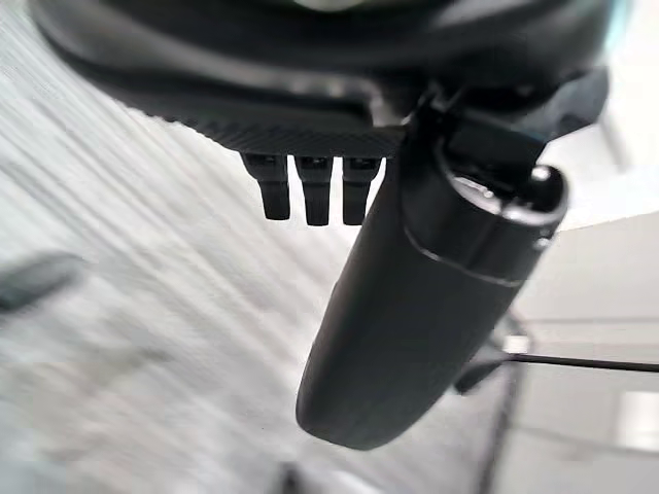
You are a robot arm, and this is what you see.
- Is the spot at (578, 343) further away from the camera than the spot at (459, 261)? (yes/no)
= yes
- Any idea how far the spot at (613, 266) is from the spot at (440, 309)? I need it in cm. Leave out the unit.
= 138
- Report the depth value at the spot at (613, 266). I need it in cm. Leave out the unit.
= 110
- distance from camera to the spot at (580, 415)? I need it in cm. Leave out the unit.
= 101
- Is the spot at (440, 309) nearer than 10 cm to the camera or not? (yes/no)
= yes
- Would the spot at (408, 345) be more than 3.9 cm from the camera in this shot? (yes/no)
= yes
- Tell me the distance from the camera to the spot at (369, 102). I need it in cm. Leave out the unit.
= 5
